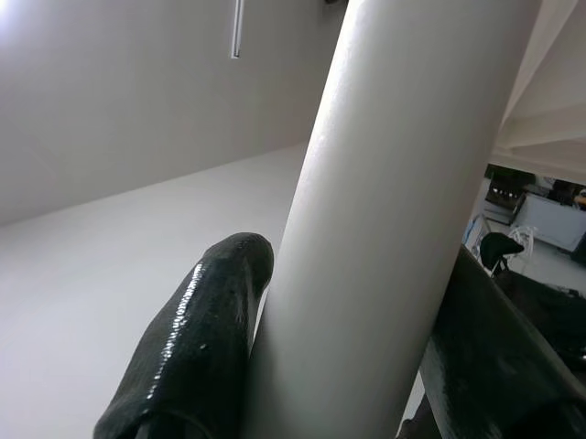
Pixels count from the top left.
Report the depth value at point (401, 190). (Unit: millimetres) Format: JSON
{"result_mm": 62}
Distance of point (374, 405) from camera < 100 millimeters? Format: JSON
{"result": true}
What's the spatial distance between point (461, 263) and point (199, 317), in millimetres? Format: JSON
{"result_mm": 50}
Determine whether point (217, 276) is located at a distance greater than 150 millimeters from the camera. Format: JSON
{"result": false}
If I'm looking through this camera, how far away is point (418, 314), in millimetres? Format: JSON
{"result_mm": 64}
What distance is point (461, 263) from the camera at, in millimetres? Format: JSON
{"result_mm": 73}
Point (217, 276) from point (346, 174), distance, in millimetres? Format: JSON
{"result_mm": 31}
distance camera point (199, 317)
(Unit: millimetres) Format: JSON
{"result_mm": 62}
